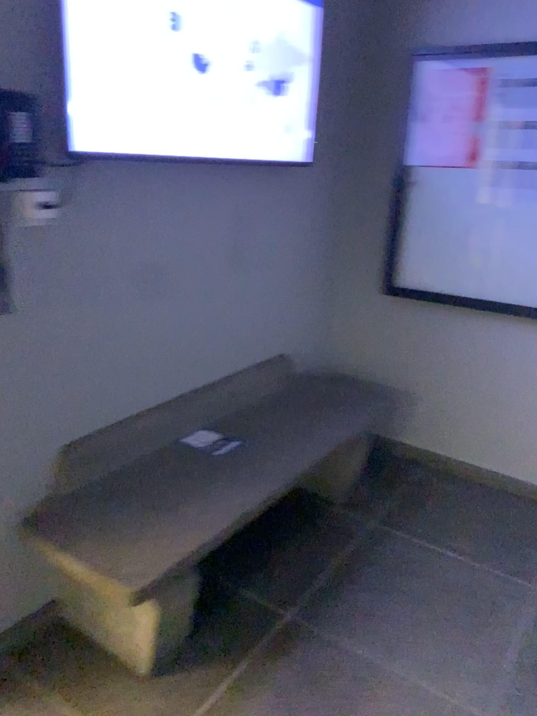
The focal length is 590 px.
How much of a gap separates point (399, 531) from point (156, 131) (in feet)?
6.10

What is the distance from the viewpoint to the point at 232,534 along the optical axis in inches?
95.4

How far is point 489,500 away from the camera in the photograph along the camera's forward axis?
2822 millimetres

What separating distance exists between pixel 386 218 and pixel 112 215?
4.97ft

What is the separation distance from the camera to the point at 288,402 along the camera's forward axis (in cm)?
269

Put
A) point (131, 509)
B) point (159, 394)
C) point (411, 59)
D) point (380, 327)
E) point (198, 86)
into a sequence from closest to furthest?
point (131, 509)
point (198, 86)
point (159, 394)
point (411, 59)
point (380, 327)

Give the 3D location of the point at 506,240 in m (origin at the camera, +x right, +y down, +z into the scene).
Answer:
(1.06, -0.49, 2.64)

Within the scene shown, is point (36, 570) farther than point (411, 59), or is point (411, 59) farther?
point (411, 59)

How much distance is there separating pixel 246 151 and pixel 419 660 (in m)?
1.90

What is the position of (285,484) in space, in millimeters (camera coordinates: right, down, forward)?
(63, 472, 2090)

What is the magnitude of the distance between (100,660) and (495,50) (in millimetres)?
2748

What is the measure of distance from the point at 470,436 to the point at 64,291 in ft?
6.85

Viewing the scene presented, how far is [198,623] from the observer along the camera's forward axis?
199 cm

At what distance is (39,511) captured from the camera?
1800mm

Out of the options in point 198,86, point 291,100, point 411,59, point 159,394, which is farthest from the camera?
point 411,59

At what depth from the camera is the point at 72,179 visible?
1761 millimetres

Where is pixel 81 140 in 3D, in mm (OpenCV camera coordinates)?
(-525, -592, 1668)

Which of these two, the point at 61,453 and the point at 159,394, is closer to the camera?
the point at 61,453

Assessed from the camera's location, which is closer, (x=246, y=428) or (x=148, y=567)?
(x=148, y=567)

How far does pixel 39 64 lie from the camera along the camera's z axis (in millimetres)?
1548

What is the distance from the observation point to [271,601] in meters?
2.11

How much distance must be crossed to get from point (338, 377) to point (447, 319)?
2.21 ft

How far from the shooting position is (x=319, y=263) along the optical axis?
123 inches
